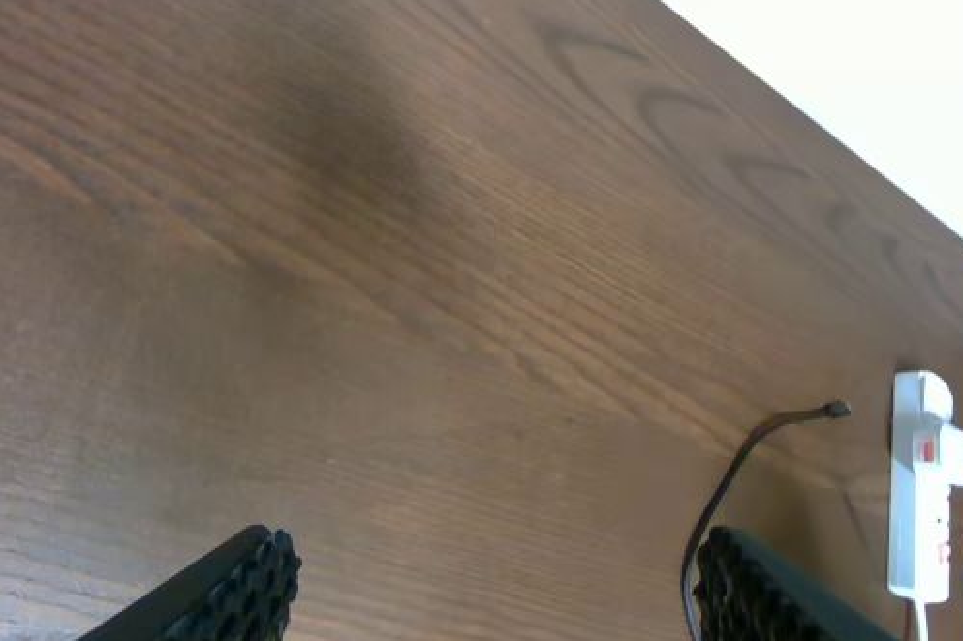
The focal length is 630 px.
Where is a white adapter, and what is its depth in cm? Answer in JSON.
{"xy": [934, 463], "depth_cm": 53.0}
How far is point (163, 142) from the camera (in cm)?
31.2
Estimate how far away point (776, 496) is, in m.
0.494
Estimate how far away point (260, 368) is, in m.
0.319
